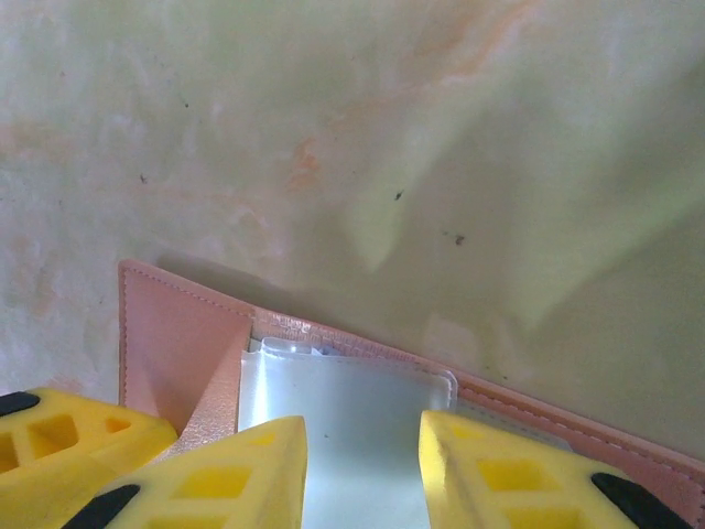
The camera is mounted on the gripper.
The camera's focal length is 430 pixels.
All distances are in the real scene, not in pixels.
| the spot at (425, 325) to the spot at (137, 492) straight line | 6.2 centimeters |
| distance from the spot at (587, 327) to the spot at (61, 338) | 19.4 centimeters |
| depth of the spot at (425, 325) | 9.6 centimeters |
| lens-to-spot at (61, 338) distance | 17.8 centimeters |
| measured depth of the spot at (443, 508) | 7.5 centimeters |
